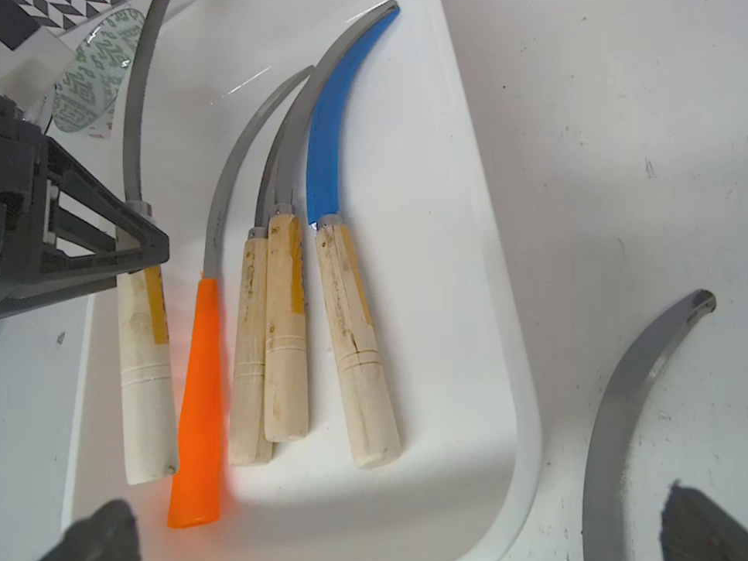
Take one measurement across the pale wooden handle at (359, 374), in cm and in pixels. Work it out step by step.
Actual size ≈ 13.1 cm
Edges: (325, 218), (380, 465)
Apparent size = √((380 - 325)² + (465 - 218)²) = 253 px
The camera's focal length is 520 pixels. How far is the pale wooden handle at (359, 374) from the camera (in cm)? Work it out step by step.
Distance from the camera = focal length · actual size / apparent size = 520 · 13.1 / 253 = 26.9 cm
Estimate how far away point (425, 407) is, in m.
0.259
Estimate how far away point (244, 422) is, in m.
0.285
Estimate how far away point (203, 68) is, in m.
0.420
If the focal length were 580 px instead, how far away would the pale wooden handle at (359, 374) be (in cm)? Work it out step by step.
Distance from the camera = focal length · actual size / apparent size = 580 · 13.1 / 253 = 30.0 cm
